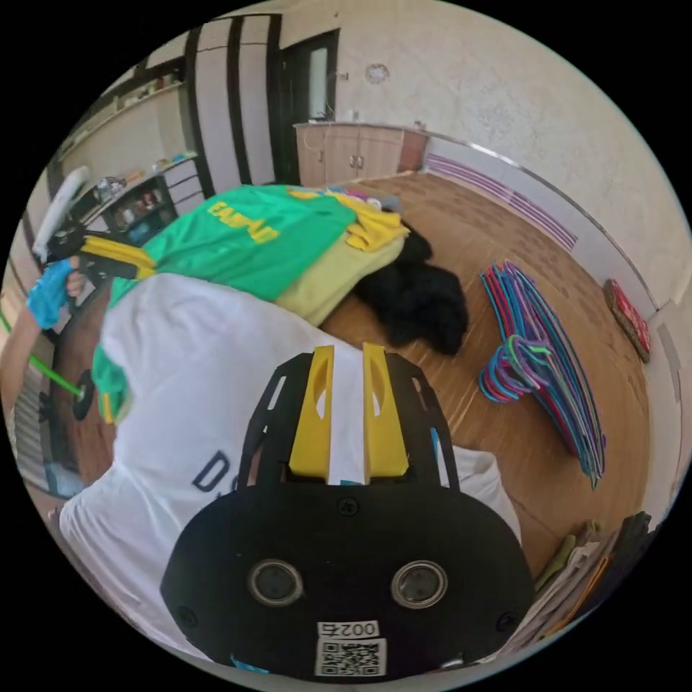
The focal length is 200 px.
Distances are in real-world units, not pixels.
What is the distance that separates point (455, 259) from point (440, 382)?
45.2 centimetres

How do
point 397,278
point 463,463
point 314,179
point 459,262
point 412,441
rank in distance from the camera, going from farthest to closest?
point 314,179 → point 459,262 → point 397,278 → point 463,463 → point 412,441

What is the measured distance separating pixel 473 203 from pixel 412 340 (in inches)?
54.90

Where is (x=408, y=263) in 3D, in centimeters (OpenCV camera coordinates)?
(13.0, -18.5, 40.3)

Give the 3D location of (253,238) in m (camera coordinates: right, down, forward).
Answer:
(-0.235, -0.270, 0.421)

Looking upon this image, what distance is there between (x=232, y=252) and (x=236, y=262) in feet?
0.244

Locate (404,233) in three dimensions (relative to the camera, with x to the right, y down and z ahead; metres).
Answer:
(0.133, -0.276, 0.425)

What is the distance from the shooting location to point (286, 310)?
0.953 ft

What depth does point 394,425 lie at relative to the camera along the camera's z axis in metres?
0.072

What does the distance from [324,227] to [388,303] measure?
0.640 feet

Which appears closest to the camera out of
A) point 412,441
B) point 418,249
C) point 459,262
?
point 412,441

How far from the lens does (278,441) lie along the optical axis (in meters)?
0.065

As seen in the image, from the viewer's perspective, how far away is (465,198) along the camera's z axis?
1.051 m

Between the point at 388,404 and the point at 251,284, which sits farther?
the point at 251,284

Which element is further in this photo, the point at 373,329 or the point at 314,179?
the point at 314,179

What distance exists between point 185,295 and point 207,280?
2.06 inches

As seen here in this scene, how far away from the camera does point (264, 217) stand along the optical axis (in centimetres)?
46.1

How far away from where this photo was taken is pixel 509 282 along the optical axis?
0.391m

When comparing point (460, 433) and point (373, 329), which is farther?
point (373, 329)

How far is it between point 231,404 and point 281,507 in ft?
0.735

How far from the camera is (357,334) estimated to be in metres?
0.369

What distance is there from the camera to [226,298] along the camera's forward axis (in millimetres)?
276

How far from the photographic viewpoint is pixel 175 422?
196 millimetres
